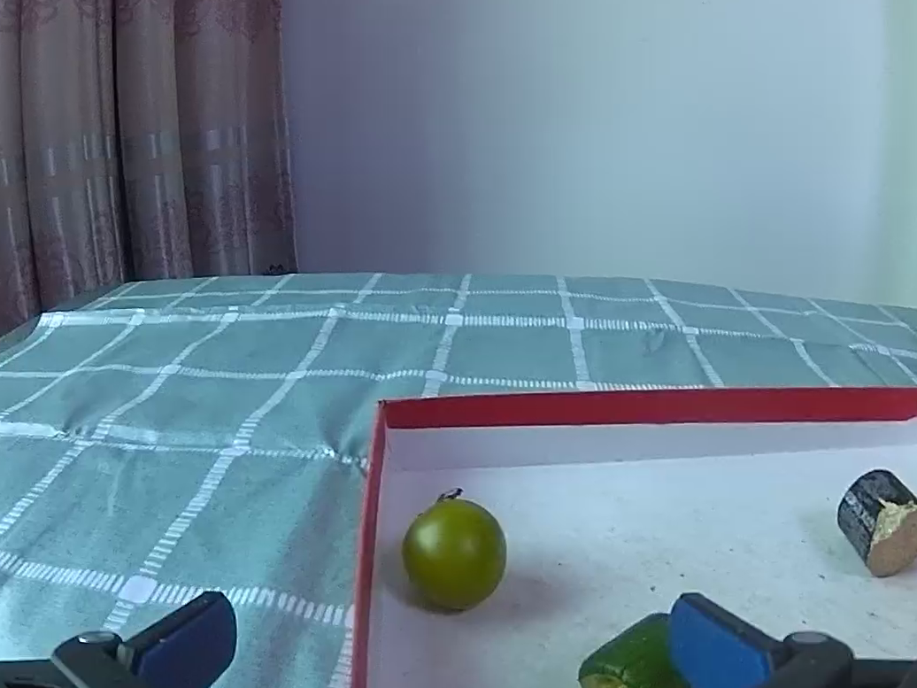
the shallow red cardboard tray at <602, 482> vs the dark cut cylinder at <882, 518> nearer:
the dark cut cylinder
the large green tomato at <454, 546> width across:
3.4 cm
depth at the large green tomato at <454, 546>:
20.4 cm
